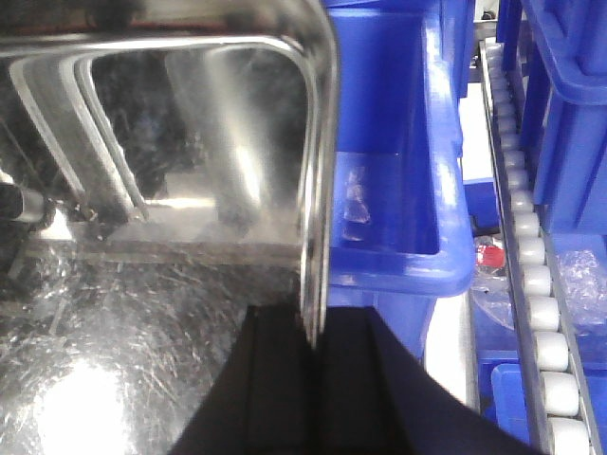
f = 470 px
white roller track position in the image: (532, 257)
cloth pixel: No cloth in view
